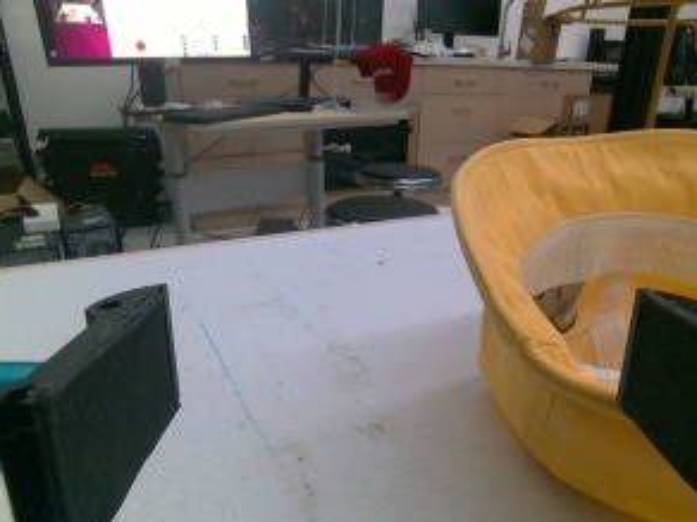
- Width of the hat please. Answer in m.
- 0.13 m
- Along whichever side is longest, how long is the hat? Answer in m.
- 0.18 m
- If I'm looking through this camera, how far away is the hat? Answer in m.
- 1.70 m
